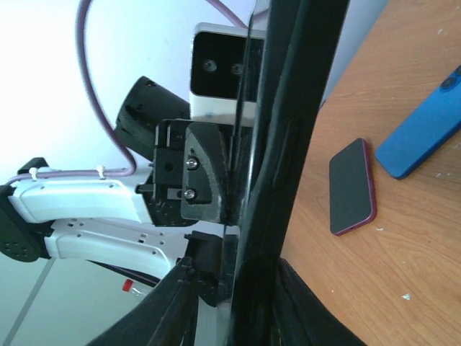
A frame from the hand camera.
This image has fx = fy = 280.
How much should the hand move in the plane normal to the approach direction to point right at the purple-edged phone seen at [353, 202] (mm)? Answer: 159 millimeters right, then 136 millimeters down
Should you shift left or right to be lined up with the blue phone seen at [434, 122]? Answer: right
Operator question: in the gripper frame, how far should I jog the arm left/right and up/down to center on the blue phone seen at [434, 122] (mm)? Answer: 228 millimeters right, then 24 millimeters down
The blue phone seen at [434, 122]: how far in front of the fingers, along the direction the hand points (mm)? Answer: 240 millimeters
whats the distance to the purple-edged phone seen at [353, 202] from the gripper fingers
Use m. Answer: 0.322 meters
